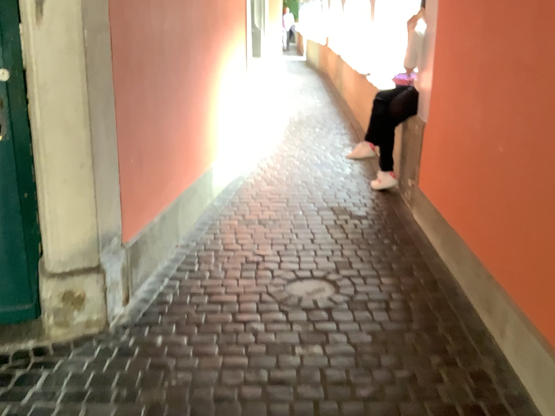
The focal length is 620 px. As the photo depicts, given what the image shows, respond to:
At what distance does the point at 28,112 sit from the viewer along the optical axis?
2463 millimetres

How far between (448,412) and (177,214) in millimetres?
1974

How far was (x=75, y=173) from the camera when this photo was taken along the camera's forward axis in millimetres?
2465

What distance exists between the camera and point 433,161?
380 centimetres

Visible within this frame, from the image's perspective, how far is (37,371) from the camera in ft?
8.05

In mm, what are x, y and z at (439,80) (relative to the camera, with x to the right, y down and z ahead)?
(977, -771, 3739)

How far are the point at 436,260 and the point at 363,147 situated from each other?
1.48m

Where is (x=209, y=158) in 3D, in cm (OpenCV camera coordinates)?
(-48, -35, 439)

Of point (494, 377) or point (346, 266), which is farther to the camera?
point (346, 266)

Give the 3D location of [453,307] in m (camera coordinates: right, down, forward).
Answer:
(0.84, 0.47, 2.95)

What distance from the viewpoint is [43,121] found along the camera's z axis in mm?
2402

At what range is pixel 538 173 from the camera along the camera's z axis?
7.39ft

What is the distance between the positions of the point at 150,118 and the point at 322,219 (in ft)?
5.03

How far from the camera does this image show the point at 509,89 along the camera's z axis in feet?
8.37

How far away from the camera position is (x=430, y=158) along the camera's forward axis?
3877 millimetres

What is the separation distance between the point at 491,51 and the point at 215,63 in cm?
216

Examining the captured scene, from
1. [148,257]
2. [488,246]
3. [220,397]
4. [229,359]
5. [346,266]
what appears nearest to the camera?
[220,397]

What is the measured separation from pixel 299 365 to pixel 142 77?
1.52 meters

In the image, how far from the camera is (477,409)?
2.21 metres

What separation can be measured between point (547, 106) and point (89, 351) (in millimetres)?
2011

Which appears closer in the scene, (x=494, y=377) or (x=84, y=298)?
(x=494, y=377)

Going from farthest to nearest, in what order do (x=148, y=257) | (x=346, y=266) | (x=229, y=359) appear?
(x=346, y=266)
(x=148, y=257)
(x=229, y=359)
